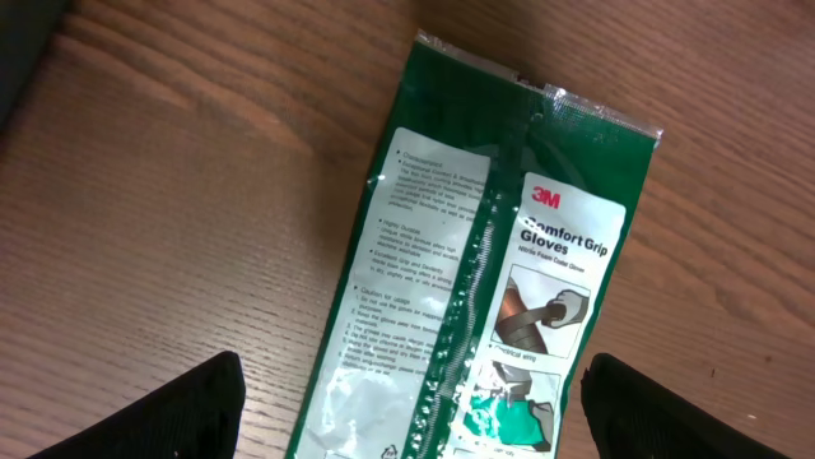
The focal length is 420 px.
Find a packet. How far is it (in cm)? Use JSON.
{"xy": [511, 165], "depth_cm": 20.8}
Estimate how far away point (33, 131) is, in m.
0.186
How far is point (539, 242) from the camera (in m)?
0.206
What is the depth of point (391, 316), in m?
0.199
